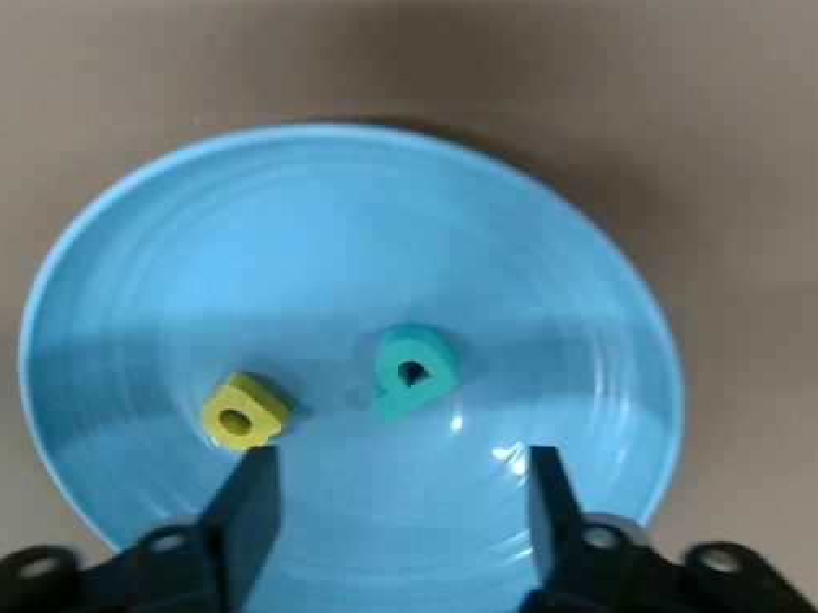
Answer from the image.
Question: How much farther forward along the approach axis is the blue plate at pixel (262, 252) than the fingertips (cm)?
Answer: 2.5

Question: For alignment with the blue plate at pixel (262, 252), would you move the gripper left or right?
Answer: left

